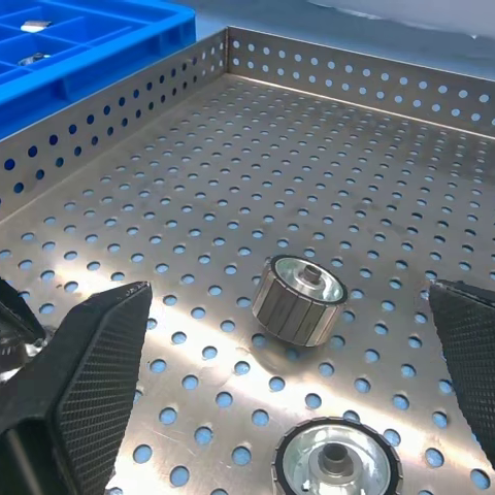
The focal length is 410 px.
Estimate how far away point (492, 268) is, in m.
0.230
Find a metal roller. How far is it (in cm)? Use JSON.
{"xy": [300, 299], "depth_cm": 16.4}
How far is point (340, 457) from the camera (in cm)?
12.2
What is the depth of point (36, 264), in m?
0.216
